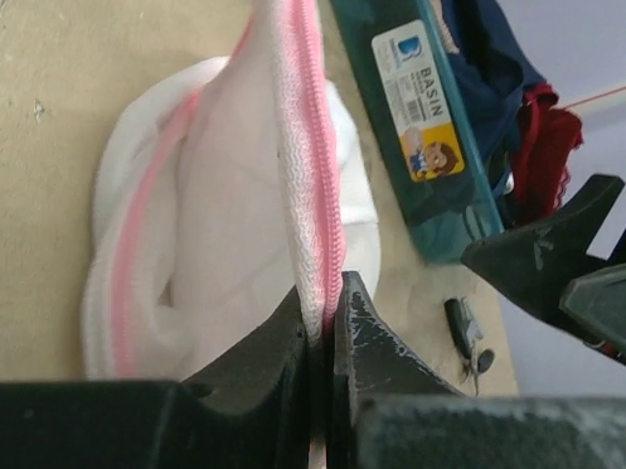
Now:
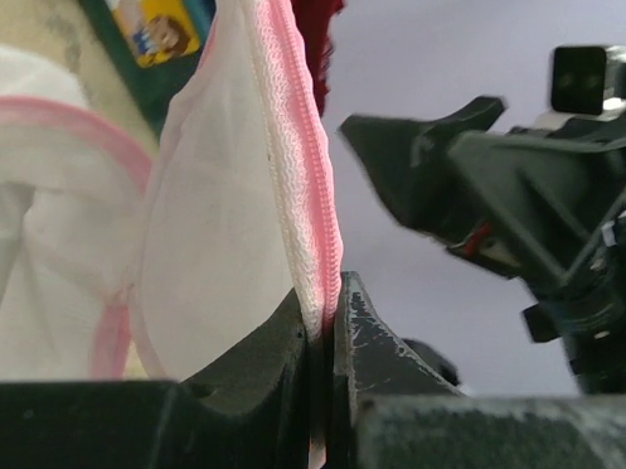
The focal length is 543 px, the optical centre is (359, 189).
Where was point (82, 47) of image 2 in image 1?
[373, 162]
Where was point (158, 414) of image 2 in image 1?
on the gripper
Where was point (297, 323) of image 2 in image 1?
on the gripper
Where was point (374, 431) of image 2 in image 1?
on the gripper
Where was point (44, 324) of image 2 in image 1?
hidden
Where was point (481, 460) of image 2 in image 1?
on the gripper
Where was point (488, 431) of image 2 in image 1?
on the gripper
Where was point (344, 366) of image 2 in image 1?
on the gripper
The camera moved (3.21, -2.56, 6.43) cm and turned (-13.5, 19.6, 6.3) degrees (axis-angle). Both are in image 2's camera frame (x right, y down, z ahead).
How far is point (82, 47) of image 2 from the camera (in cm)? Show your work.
Match in image 1: (373, 162)
Lens distortion: small
Without the rotation = (373, 162) rotated by (13.5, -19.6, -6.3) degrees = (166, 33)
Parallax in x = 166 - 82 = 84 px
Pixels from centre = 166 - 359 = -193 px
Depth = (focal length * move right - pixels from centre * move ahead) / parallax = (543 * 3.21 - (-193) * 6.43) / 84 = (1743.03 - (-1240.99)) / 84 = 2984.02 / 84 = 35.5 cm
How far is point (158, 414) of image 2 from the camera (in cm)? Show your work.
Match in image 1: it moves with the camera, so can't triangulate
Estimated depth ~ 3.4 cm
